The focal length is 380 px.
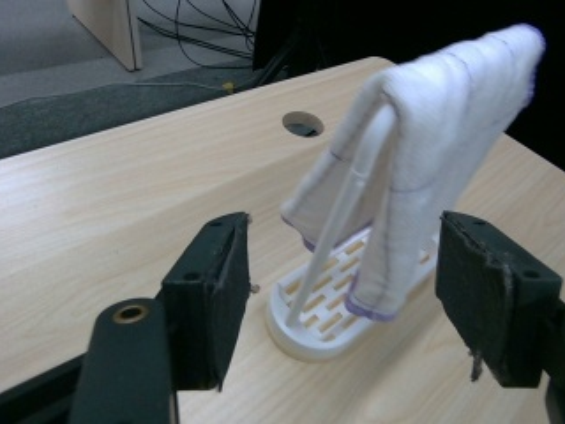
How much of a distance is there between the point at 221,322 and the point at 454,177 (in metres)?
0.148

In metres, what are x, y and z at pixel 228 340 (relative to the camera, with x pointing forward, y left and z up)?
(0.083, 0.011, -0.027)

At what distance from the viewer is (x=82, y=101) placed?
55.03 inches

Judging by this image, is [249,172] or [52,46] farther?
[52,46]

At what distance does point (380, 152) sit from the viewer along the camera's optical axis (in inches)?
5.36

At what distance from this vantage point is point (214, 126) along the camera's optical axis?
41.5cm

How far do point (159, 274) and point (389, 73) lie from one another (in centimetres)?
22.2

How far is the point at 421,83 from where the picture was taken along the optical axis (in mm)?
124

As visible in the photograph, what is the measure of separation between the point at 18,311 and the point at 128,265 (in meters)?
0.068

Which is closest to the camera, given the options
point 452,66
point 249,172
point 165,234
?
point 452,66

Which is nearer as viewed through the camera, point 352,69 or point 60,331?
point 60,331

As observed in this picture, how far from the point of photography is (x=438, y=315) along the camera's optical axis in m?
0.297

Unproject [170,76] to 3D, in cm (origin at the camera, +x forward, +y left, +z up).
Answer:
(158.7, 44.8, 54.6)

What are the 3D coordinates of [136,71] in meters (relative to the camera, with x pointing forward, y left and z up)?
(1.573, 0.575, 0.559)

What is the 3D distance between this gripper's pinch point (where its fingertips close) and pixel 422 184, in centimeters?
4.7

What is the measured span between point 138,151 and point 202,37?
5.525ft

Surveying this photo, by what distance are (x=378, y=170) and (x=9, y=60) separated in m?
1.773

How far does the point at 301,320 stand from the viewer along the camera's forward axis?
265 mm

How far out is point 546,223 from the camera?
15.46 inches

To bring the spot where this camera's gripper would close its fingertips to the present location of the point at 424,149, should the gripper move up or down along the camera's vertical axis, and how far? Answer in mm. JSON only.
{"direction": "up", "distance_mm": 30}

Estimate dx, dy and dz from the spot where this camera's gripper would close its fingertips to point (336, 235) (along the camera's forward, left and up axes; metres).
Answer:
(0.058, -0.005, -0.003)

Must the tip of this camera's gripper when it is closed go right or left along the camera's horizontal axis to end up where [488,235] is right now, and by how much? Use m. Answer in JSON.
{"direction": "right", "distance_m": 0.027}

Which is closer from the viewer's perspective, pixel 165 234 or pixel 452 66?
pixel 452 66

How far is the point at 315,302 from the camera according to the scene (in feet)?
0.904

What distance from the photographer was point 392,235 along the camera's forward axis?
0.156m

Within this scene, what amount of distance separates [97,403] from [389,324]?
0.265m

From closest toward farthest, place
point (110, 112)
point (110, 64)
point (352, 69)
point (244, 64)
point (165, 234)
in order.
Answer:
point (165, 234) < point (352, 69) < point (110, 112) < point (110, 64) < point (244, 64)
